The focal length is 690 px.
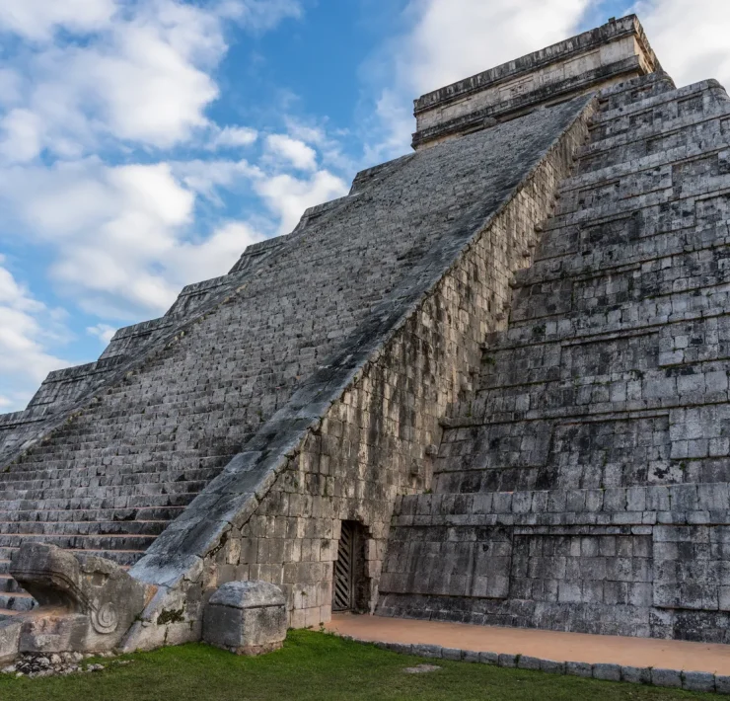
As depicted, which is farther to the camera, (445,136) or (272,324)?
(445,136)

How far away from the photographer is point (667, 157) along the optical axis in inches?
570

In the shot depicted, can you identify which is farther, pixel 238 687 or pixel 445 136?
pixel 445 136

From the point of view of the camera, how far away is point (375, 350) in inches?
367

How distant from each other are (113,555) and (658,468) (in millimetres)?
6291

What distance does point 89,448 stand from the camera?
10570 millimetres

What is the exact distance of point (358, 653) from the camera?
21.5ft

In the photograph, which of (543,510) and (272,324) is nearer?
(543,510)

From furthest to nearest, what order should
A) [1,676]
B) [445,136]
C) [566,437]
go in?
1. [445,136]
2. [566,437]
3. [1,676]

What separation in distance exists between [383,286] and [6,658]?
8.34 metres

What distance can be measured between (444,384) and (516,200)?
17.0 feet

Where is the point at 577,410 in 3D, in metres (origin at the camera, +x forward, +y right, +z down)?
(9.26, 2.87, 0.81)

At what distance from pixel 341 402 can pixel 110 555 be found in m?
3.13

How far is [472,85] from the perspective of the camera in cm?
2456

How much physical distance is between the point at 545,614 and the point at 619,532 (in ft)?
3.92

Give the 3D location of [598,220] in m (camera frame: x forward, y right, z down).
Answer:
(13.65, 4.64, -2.58)

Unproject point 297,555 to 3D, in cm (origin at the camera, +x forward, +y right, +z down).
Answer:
(769, -76, 230)

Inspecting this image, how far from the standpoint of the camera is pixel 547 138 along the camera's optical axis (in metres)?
16.7

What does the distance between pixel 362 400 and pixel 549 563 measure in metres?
2.99

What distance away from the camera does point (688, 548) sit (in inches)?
276

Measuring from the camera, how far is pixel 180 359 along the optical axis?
41.3ft

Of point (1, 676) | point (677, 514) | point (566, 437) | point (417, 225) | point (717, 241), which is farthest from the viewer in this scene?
point (417, 225)

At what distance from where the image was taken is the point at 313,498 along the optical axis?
795 centimetres
